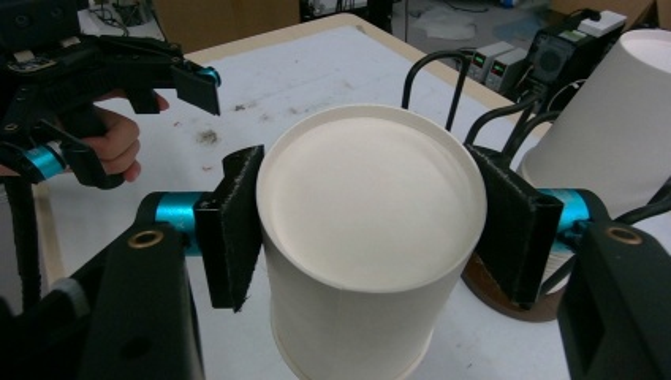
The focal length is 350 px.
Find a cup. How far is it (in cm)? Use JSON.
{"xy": [371, 201], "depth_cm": 8.5}
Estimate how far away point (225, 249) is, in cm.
7.7
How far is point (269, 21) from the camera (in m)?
1.850
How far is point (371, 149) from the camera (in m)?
0.095
